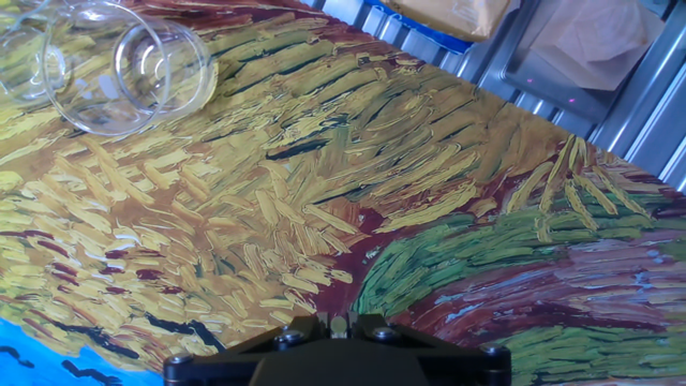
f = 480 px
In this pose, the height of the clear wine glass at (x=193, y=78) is 28 mm.
